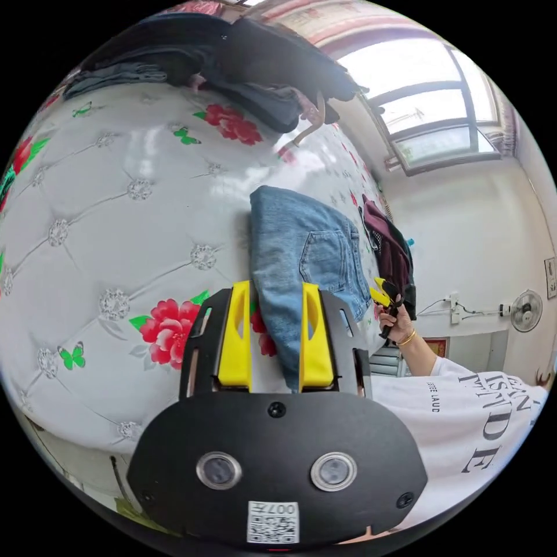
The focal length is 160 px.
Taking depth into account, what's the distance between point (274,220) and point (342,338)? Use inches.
7.1 inches.
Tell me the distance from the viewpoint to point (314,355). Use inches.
2.8 inches.
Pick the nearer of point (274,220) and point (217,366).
Point (217,366).
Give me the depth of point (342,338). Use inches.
3.1 inches.
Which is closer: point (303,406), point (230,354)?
Point (303,406).
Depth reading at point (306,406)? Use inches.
1.8 inches.
